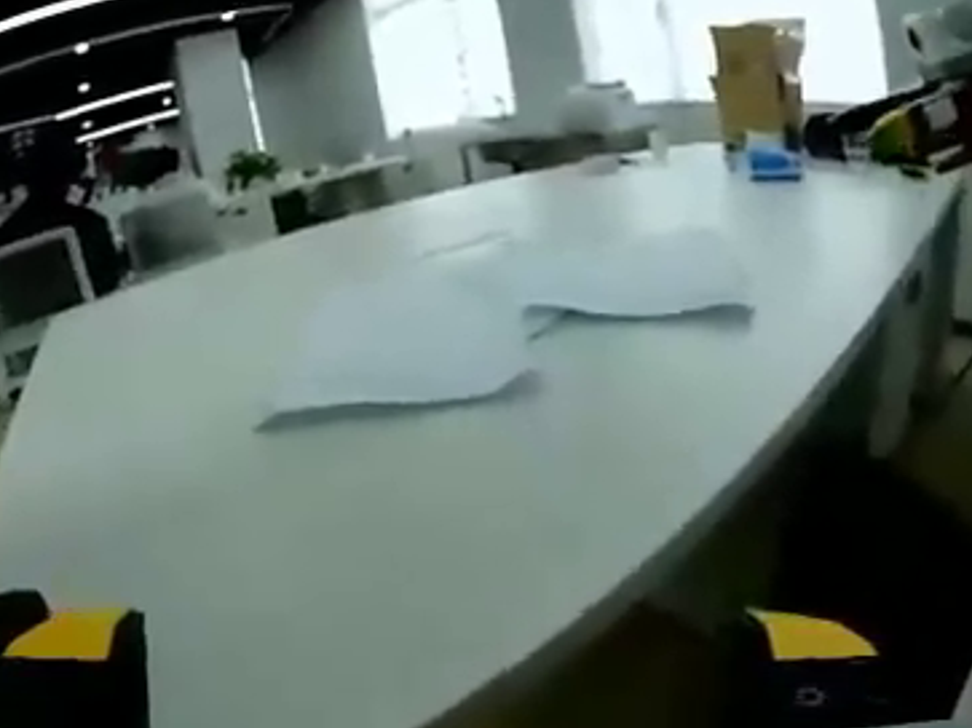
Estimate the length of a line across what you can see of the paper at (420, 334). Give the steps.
Real span ≈ 20.8 cm
Edges: (298, 345), (522, 326)
Span in the image = √((522 − 298)² + (345 − 326)²) = 225 px
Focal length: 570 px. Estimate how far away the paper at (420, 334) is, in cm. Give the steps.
Depth = focal length × real span / span in the image = 570 × 20.8 / 225 = 52.7 cm
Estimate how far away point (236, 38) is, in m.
5.224
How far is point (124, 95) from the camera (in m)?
5.763
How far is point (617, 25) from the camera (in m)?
2.636
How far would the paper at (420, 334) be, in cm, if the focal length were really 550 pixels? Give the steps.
Depth = focal length × real span / span in the image = 550 × 20.8 / 225 = 50.8 cm
